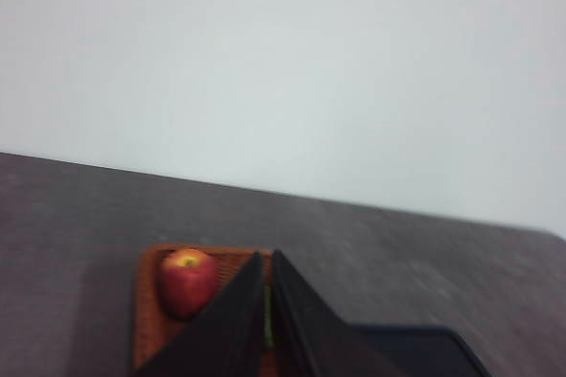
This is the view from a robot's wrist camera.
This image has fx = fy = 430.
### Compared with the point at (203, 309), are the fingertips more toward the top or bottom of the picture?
top

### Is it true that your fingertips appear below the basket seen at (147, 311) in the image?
no

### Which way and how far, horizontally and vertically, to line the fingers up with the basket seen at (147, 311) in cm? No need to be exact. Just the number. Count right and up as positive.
-12, -23

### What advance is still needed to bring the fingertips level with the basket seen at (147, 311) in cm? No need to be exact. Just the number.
25

